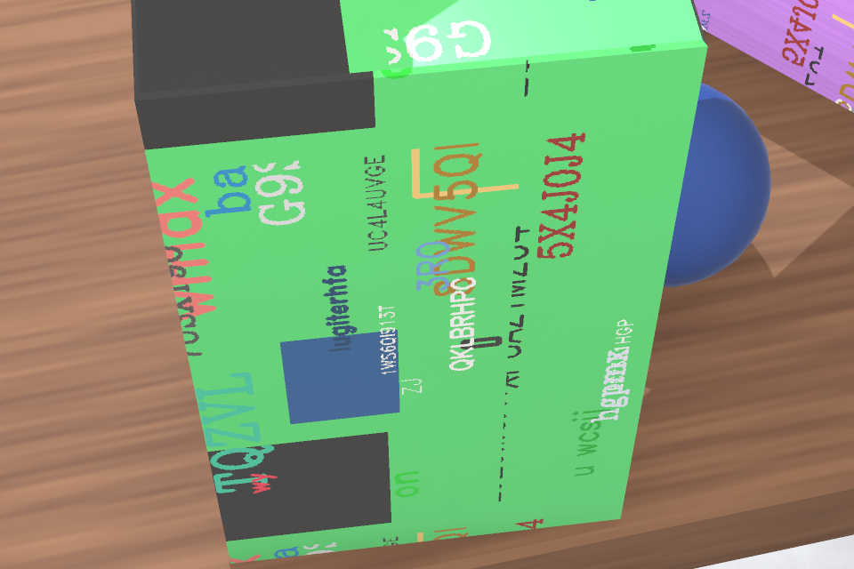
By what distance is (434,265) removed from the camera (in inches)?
12.47

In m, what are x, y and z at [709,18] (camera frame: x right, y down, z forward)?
(0.081, -0.077, 0.497)

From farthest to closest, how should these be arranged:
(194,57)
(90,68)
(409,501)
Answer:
(90,68)
(409,501)
(194,57)

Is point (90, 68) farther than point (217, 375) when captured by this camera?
Yes

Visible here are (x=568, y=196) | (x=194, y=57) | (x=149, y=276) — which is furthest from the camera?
(x=149, y=276)

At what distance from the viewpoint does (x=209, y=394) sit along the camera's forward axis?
34.2 cm

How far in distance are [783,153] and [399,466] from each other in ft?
0.54

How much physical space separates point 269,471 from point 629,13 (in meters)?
0.14

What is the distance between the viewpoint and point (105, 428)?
424mm

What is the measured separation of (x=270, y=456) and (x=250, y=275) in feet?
0.21

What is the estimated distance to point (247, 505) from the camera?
380 mm

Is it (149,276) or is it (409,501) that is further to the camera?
(149,276)

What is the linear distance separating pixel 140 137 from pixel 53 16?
2.19 inches

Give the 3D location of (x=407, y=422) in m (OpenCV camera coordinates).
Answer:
(-0.004, 0.029, 0.360)

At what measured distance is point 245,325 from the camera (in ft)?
1.06

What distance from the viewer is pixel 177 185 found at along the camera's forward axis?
28.9 cm

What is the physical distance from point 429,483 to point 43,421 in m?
0.10

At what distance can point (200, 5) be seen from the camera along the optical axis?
28.3cm

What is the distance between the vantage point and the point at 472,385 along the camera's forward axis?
13.85 inches

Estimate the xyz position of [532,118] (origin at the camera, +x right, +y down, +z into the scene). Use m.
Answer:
(0.018, -0.028, 0.287)

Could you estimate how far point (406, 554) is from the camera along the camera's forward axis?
40.3 centimetres

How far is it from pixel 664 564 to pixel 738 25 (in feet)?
0.52

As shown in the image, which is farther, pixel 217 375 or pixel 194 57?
pixel 217 375
